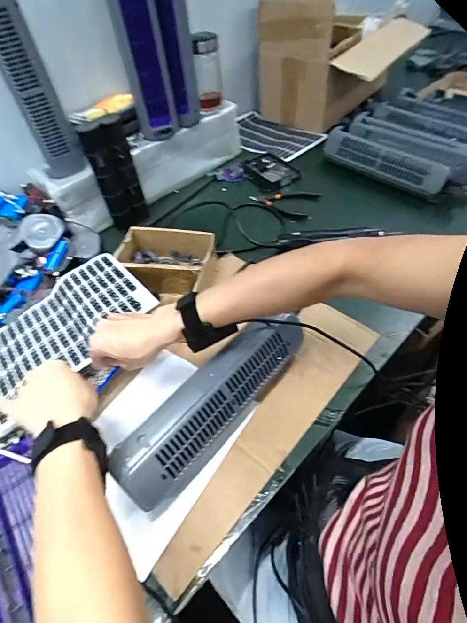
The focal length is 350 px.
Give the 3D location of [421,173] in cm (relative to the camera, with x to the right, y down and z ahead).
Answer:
(40.9, -30.1, 76.4)

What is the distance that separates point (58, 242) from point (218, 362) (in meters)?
0.448

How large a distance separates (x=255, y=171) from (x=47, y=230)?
51.0 centimetres

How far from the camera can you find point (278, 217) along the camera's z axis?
2.500 ft

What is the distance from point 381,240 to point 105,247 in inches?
23.38

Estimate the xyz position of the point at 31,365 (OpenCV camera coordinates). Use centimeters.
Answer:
(-29.3, 7.9, 51.0)

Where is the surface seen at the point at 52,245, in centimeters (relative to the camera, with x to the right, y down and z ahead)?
(-35.5, -13.0, 68.9)

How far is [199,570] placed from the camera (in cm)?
36.9

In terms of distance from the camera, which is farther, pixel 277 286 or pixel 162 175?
pixel 162 175

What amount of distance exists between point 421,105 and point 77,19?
0.846 metres

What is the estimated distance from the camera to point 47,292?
644 millimetres

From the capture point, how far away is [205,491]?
420 millimetres

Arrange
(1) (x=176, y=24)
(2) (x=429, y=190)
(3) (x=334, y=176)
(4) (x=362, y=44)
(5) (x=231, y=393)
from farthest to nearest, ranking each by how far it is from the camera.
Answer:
1. (4) (x=362, y=44)
2. (3) (x=334, y=176)
3. (2) (x=429, y=190)
4. (1) (x=176, y=24)
5. (5) (x=231, y=393)

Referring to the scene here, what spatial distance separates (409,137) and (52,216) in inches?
32.27

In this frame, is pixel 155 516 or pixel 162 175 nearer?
pixel 155 516

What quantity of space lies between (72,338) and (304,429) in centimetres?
36.1

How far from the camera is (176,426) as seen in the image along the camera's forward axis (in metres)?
0.400

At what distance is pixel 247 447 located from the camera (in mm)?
455

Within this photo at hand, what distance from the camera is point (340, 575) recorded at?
40.2cm

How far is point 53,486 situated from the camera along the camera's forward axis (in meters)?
0.278

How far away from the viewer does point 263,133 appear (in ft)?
3.464

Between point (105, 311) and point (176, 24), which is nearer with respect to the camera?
point (105, 311)

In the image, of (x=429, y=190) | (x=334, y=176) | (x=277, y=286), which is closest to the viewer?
(x=277, y=286)
